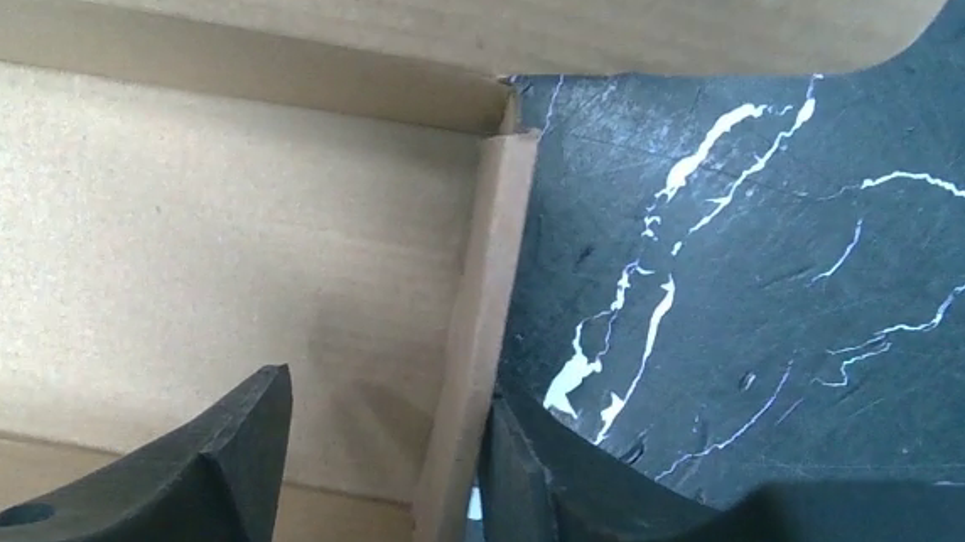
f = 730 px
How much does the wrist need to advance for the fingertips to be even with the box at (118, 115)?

54 mm

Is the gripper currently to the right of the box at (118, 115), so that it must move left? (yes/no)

Yes

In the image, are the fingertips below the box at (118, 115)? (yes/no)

Yes

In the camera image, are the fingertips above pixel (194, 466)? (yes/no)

Yes

